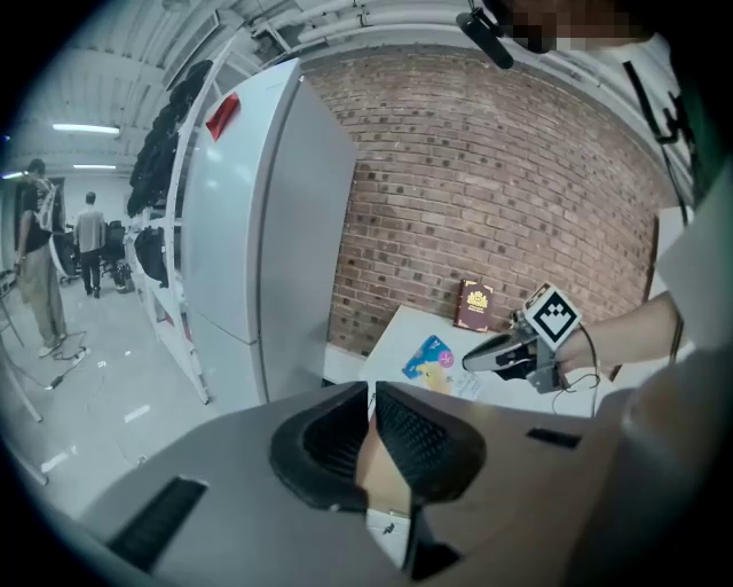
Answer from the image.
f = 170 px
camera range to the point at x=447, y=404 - 7 centimetres
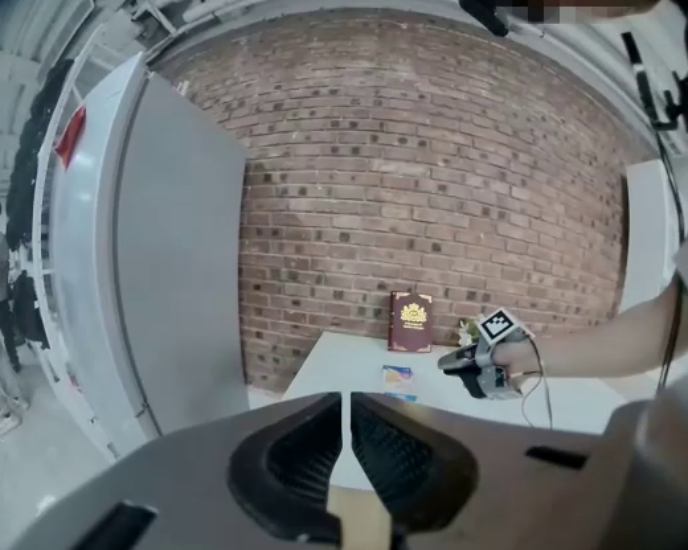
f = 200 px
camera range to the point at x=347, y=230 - 78 centimetres
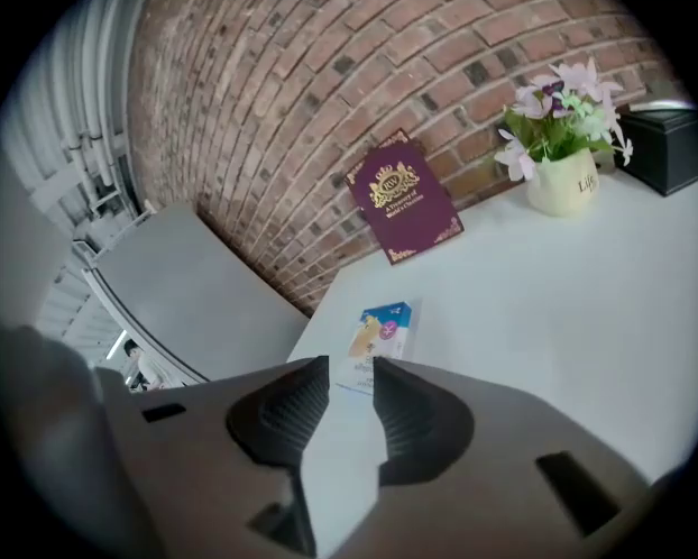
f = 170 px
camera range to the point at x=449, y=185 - 31 centimetres
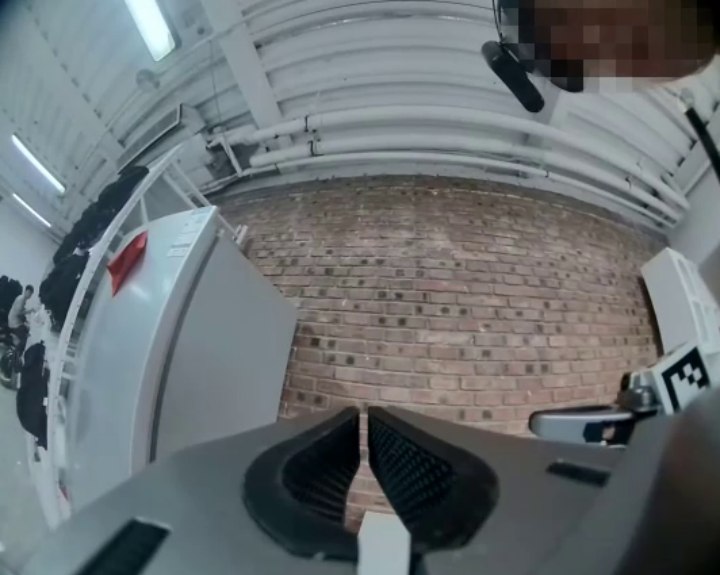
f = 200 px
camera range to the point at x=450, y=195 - 117 centimetres
